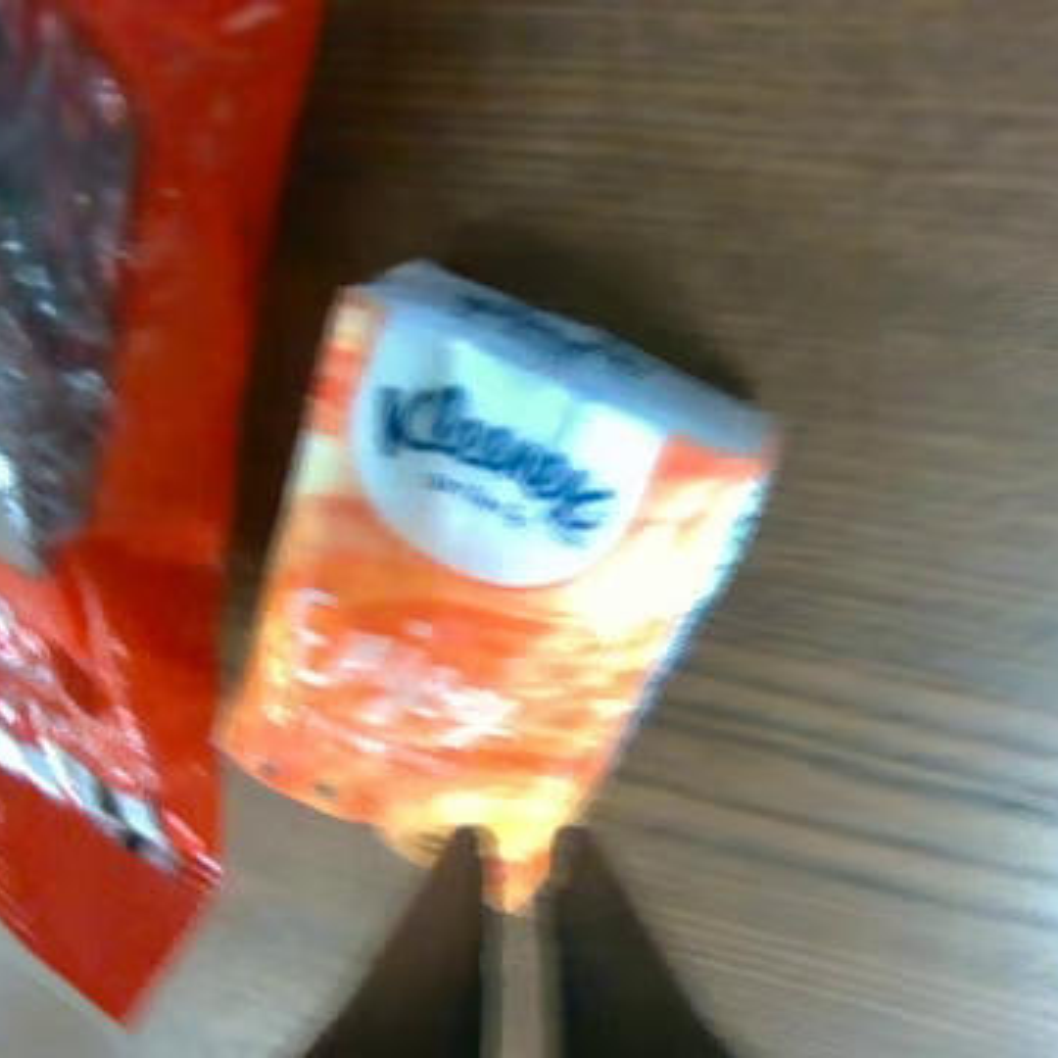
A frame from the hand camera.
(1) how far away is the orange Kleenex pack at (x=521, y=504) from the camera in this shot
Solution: Looks like 10.9 centimetres.
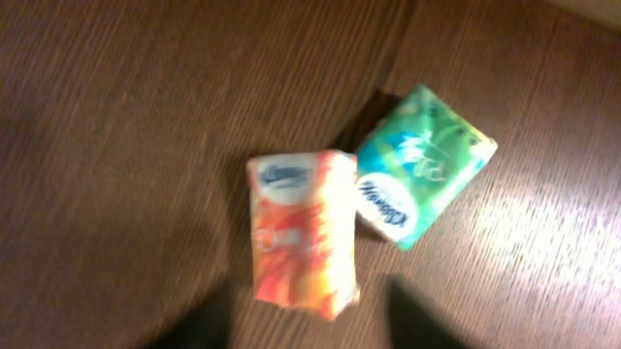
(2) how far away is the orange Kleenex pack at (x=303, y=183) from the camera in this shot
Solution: Looks like 14.9 centimetres.
